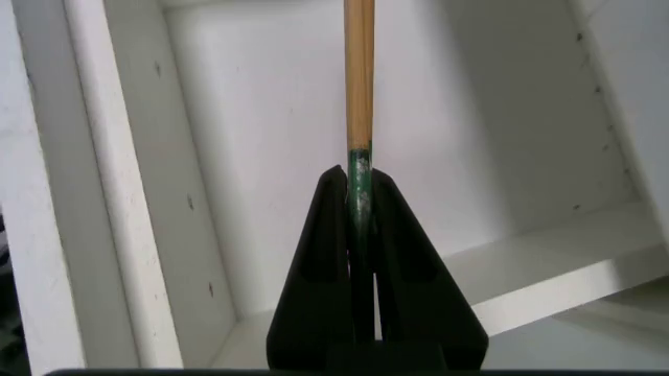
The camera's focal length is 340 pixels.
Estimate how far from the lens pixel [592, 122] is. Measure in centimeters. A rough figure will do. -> Approximately 35 cm.
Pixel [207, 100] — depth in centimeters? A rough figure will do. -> Its depth is about 32 cm.
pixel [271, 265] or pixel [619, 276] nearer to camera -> That would be pixel [619, 276].
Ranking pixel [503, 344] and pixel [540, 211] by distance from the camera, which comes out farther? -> Pixel [540, 211] is farther.
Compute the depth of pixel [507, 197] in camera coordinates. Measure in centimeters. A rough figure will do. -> The depth is 33 cm.
